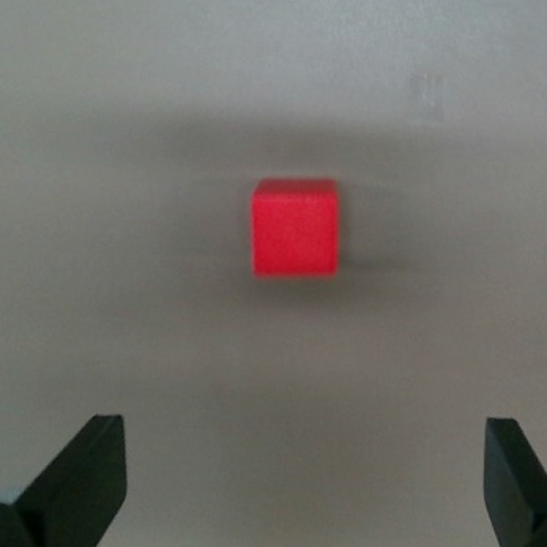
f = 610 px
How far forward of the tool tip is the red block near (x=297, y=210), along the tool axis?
19.3 cm from the fingertips.

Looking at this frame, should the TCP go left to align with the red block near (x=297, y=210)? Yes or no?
yes

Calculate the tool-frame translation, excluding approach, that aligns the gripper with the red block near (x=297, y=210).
The gripper should go 1.8 cm left and 4.0 cm up.

